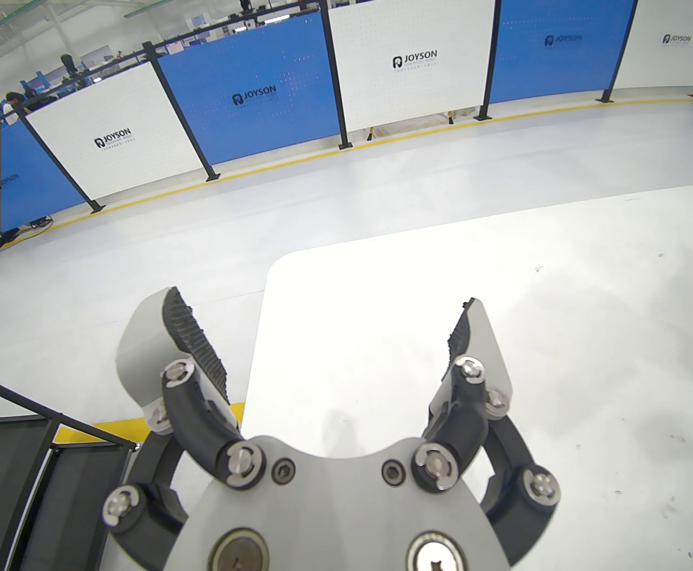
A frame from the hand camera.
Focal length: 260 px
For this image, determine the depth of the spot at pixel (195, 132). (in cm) 222 cm
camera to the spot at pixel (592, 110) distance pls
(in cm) 216 cm
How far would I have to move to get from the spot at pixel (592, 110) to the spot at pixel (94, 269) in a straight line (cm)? 448 cm
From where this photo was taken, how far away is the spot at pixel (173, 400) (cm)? 7 cm
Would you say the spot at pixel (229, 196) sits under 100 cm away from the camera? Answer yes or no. no
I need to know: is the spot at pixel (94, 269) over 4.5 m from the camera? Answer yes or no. no
